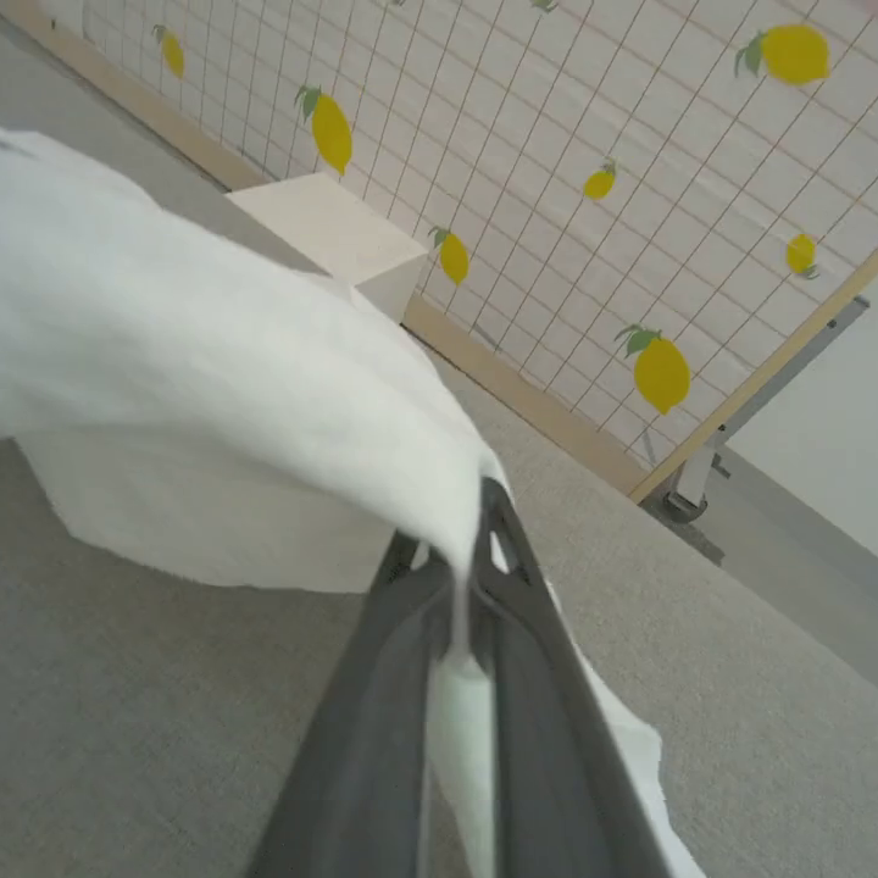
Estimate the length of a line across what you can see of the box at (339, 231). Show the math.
Real span: about 25.0 cm
Endpoints: (274, 183), (414, 287)
Span in pixels = sqrt((414 - 274)^2 + (287 - 183)^2) = 174 px
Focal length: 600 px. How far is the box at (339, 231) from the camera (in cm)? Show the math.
Depth = focal length * real span / span in pixels = 600 * 25.0 / 174 = 86.2 cm
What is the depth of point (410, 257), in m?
0.872
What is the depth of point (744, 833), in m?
0.238
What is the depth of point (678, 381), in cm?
78.4
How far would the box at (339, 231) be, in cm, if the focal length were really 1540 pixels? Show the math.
Depth = focal length * real span / span in pixels = 1540 * 25.0 / 174 = 221.3 cm
